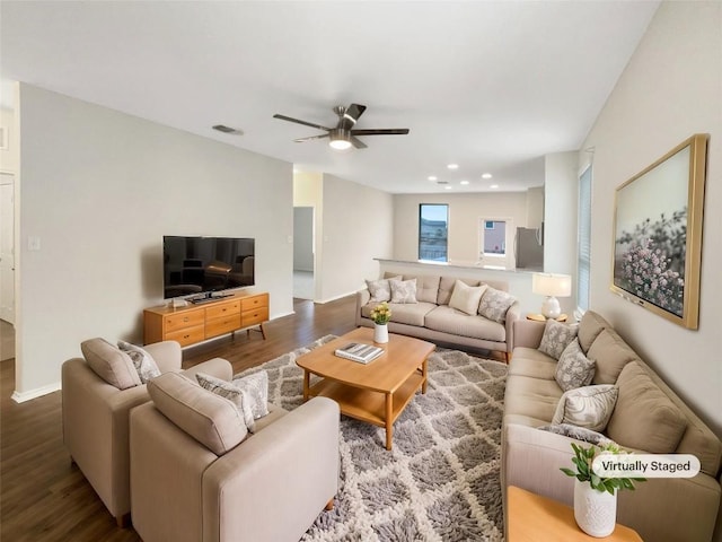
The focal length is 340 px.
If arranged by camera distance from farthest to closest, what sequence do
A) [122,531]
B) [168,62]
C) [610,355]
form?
[168,62] > [610,355] > [122,531]

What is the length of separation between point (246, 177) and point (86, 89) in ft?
6.96

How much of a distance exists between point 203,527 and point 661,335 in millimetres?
2292

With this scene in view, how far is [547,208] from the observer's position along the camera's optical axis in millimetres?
4613

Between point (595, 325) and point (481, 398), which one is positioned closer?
point (595, 325)

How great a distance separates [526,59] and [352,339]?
263 centimetres

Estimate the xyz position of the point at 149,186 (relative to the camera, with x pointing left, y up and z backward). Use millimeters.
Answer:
(2334, 927, -3715)

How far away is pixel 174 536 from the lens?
1332 millimetres

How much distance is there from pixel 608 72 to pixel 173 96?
11.7 feet

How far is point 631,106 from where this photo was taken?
7.47 ft

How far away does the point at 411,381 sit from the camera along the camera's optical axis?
9.88 ft

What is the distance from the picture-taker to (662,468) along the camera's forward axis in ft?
3.89

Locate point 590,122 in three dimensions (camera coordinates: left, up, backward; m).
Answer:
(-2.34, 1.51, -3.44)

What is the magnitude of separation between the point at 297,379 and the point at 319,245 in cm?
387

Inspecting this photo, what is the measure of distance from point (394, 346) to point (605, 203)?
2.22m

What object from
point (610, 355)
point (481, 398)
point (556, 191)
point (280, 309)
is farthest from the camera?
point (280, 309)

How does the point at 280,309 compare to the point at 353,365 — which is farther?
the point at 280,309

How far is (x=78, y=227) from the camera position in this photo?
10.4 ft

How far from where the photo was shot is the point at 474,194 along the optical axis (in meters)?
9.37

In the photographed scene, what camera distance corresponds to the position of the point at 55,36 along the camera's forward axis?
216cm

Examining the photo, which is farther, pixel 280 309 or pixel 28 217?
pixel 280 309

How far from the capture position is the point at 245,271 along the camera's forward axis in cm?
463

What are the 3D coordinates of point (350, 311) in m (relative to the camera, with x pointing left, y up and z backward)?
(0.20, -0.75, -6.27)
